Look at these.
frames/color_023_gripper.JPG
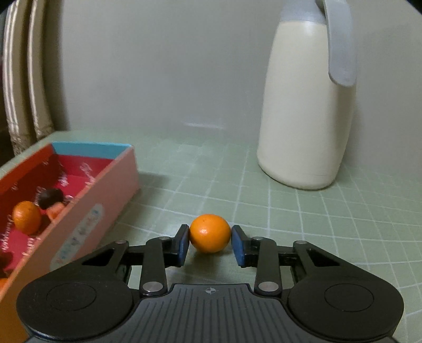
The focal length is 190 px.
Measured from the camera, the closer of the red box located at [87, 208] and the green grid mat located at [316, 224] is the red box.
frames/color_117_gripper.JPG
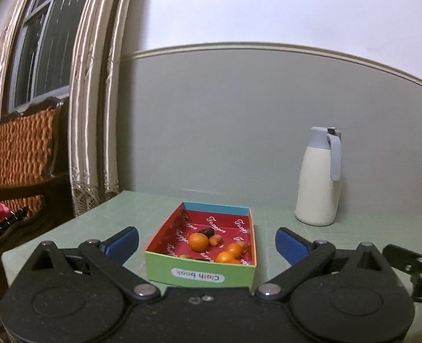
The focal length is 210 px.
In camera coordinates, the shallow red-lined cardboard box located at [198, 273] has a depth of 0.277 m.
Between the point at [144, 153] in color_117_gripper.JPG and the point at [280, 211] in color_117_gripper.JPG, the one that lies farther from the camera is the point at [144, 153] in color_117_gripper.JPG.
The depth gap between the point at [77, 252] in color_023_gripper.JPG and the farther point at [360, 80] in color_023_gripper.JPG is 0.131 m.
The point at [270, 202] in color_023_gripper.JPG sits 0.222 m from the camera.
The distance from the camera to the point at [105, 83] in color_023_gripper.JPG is 0.407 m.
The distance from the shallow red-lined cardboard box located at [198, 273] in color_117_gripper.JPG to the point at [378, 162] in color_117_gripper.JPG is 0.715 m.
